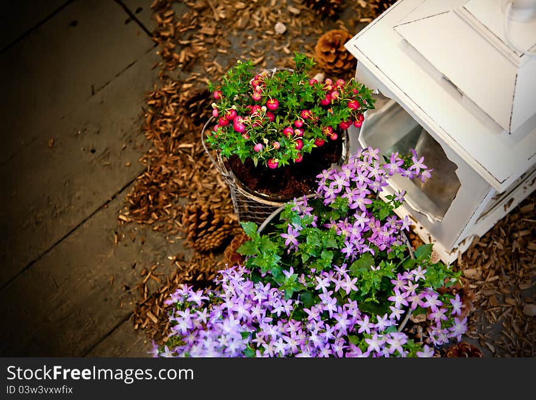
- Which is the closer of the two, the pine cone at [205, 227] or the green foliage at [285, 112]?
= green foliage
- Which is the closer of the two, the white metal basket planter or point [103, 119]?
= white metal basket planter
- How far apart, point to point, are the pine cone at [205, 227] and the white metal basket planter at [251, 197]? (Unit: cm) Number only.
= 17.7
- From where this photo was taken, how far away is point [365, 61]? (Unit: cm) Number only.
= 83.5
